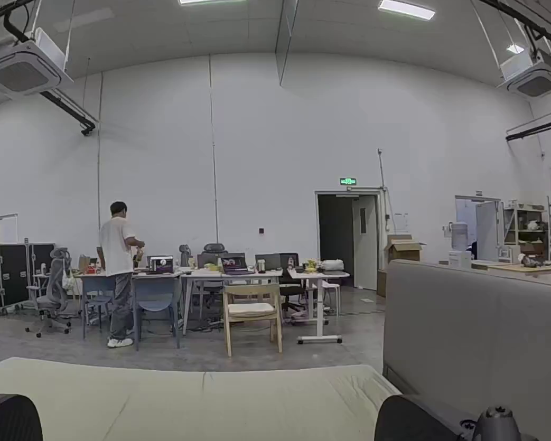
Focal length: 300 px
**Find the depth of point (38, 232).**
5.39 metres

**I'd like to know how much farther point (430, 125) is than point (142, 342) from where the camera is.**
3.81 metres

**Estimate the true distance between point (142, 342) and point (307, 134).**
5.16 metres

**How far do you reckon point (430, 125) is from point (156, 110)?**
6.45 metres

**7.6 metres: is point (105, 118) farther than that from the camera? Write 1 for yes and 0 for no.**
0

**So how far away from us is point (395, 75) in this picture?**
6.76 metres

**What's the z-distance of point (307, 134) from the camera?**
6.34 metres

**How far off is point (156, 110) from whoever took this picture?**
5.98 metres

